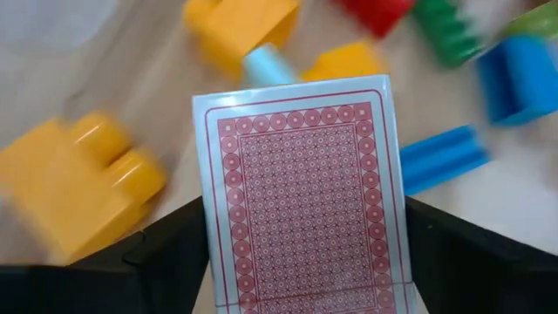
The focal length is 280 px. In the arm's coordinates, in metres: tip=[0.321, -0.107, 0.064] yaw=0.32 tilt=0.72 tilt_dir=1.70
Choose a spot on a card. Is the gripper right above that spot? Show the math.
Card: at (305, 196)
Where the gripper would land: (306, 208)
Gap right in the image ≈ -0.006 m
Gap up in the image ≈ -0.001 m
Image right, in the arm's axes = (cos(yaw), sin(yaw)) = (cos(0.32), sin(0.32)) = (0.949, 0.315)
Image up, in the arm's axes = (-sin(yaw), cos(yaw)) = (-0.315, 0.949)
Move = gap right × image right + gap up × image up = -0.006 × (0.949, 0.315) + (-0.001) × (-0.315, 0.949) = (-0.005, -0.003) m
New position = tip + move = (0.321, -0.107) + (-0.005, -0.003) = (0.316, -0.110) m
Length of the move = √((-0.005)² + (-0.003)²) = 0.006 m
Lined up (within 0.02 m)? 0.006 < 0.02, so yes
